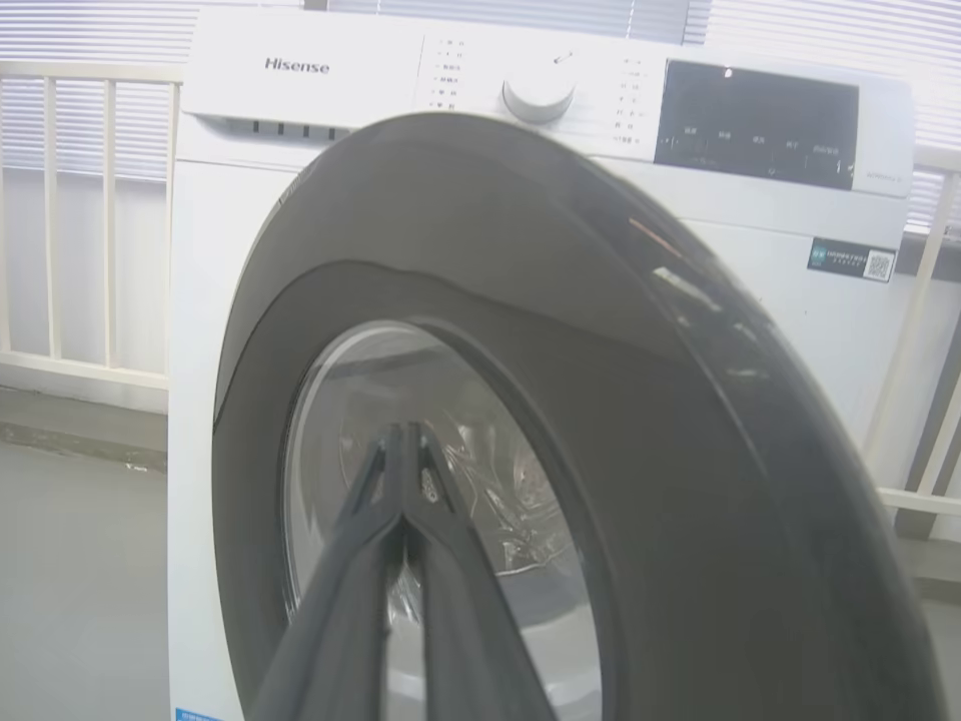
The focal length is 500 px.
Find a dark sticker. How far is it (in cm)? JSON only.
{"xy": [846, 258], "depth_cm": 36.8}
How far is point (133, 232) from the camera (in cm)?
125.2
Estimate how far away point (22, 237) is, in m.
1.285
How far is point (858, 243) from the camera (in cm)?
36.6
